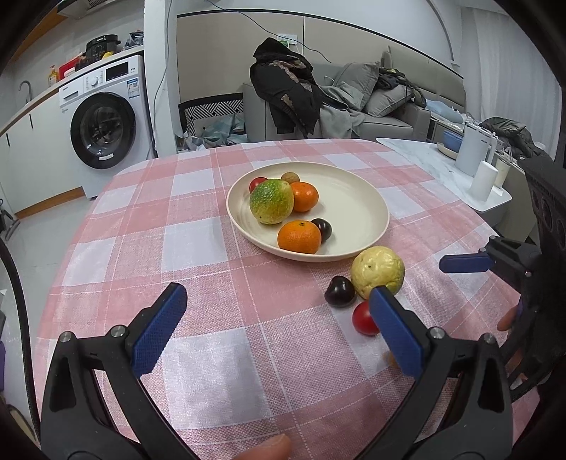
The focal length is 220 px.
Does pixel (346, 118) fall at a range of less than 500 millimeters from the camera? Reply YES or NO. NO
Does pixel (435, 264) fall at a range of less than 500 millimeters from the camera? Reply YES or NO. YES
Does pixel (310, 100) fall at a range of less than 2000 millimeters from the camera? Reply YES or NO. YES
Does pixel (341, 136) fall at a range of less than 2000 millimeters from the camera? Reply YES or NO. YES
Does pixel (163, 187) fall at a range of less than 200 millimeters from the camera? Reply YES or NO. NO
